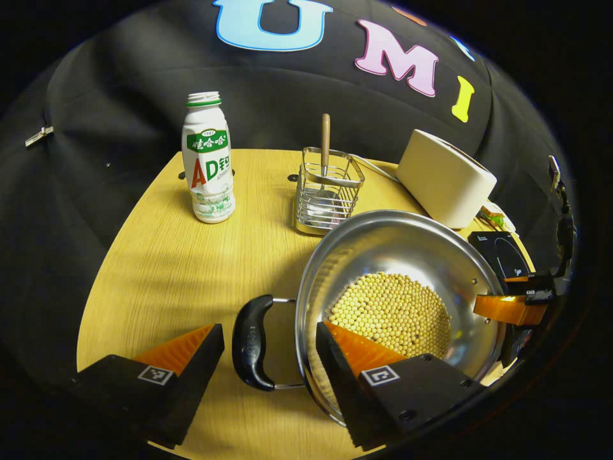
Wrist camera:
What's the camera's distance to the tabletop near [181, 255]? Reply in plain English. Approximately 0.213 m.
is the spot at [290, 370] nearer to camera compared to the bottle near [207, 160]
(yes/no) yes
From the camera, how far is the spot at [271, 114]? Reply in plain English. I'd say 0.487 m.
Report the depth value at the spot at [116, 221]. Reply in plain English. It's roughly 0.424 m from the lens.
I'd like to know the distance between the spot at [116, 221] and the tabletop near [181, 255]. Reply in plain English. They're about 0.472 m apart.
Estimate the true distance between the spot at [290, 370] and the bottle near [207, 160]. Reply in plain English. They're about 0.256 m apart.
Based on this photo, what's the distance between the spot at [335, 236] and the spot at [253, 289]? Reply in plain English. Somewhere around 0.106 m.
